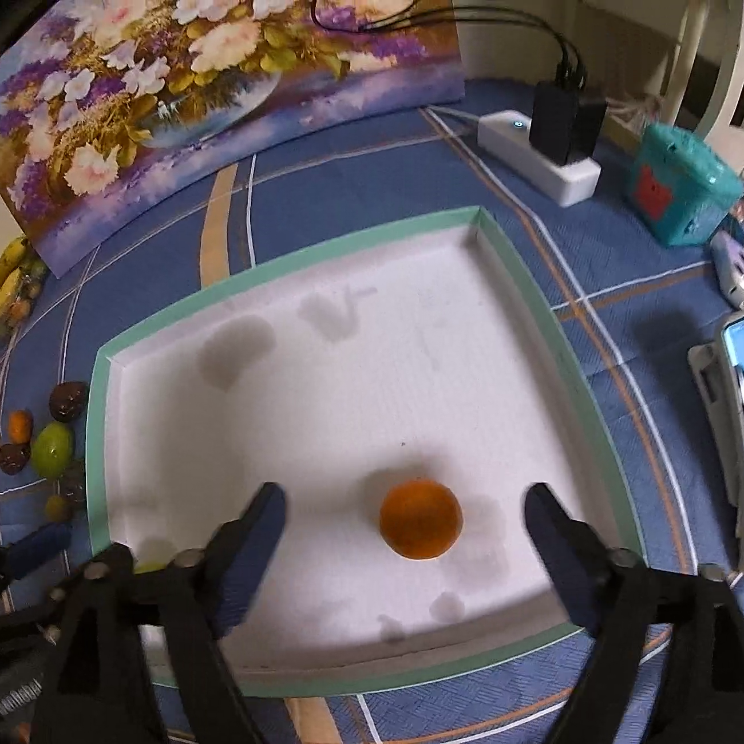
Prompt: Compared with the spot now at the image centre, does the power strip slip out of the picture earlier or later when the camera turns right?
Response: later

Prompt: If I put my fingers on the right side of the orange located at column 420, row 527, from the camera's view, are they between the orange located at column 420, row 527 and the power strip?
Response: yes

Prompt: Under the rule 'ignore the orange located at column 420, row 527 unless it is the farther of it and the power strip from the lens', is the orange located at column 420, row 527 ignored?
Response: yes

